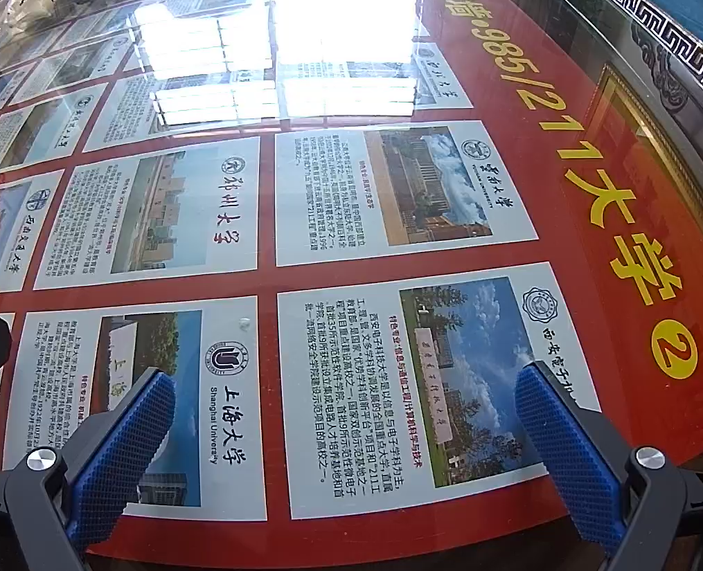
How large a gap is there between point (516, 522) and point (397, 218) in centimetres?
10.9

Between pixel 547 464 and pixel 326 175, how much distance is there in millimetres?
128

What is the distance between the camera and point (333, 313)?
13.3 cm

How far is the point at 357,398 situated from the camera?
4.67 inches

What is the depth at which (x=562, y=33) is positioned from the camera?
0.244 m

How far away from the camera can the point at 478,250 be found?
5.69 inches

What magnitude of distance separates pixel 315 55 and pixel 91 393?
204 millimetres

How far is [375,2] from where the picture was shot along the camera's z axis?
26.0cm

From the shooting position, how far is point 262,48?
8.77 inches

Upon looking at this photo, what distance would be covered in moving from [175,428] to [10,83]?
1.072ft

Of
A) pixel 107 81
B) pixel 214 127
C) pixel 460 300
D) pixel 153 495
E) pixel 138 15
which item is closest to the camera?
pixel 153 495

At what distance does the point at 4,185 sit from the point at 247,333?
0.173 metres

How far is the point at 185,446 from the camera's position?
0.110 m

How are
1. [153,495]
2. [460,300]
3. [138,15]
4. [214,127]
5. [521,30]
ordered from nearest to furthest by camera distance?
[153,495] → [460,300] → [214,127] → [521,30] → [138,15]

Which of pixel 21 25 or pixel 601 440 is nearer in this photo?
pixel 601 440

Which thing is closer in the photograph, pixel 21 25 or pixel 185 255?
pixel 185 255

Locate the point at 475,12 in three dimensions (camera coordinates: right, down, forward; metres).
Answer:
(0.093, -0.198, 0.255)

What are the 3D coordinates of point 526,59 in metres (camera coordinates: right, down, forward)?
(0.108, -0.136, 0.218)

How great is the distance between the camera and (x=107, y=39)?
0.250m

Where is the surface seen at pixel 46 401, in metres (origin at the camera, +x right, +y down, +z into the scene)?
(-0.103, 0.042, 0.114)

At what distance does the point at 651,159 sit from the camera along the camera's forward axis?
17.2cm

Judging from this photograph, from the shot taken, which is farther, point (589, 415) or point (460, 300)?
point (460, 300)

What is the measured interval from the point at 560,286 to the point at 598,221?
41 millimetres
